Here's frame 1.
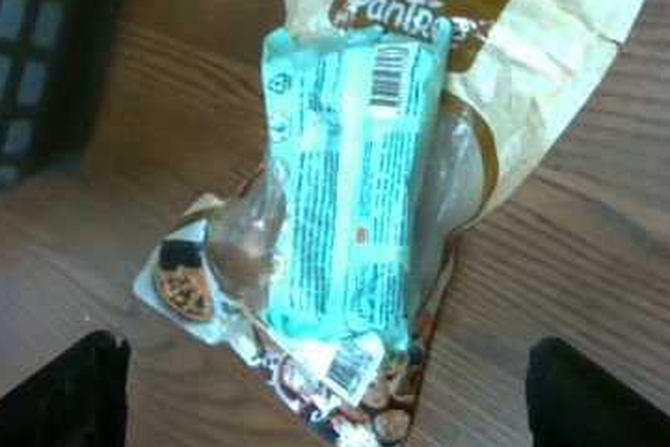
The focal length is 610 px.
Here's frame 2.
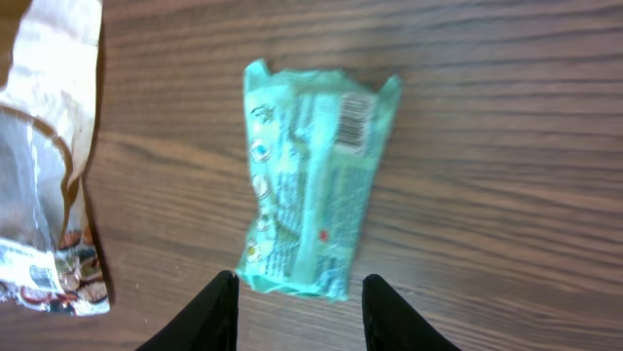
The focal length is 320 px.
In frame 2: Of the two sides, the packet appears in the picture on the left.
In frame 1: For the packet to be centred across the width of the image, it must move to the left.
